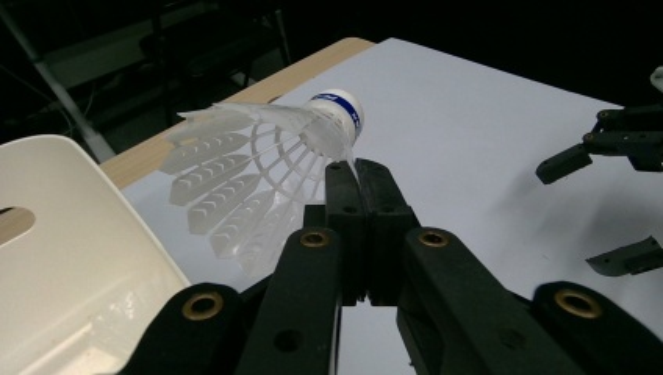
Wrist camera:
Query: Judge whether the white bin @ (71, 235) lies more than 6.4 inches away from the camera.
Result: yes
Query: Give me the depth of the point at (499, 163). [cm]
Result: The point at (499, 163) sits about 37.7 centimeters away.
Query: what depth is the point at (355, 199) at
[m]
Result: Close to 0.091 meters.
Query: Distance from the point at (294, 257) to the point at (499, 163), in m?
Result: Estimated: 0.367 meters.
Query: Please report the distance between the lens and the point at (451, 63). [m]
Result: I'd estimate 0.533 meters.
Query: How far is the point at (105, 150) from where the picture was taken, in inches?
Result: The camera is 56.7 inches from the point at (105, 150).
